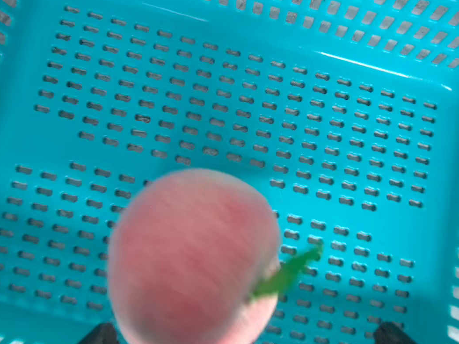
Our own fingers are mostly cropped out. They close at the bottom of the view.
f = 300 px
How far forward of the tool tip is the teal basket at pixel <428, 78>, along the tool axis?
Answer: 0.137 m
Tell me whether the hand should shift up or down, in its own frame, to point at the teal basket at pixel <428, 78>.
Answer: up
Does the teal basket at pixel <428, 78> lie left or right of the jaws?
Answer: right
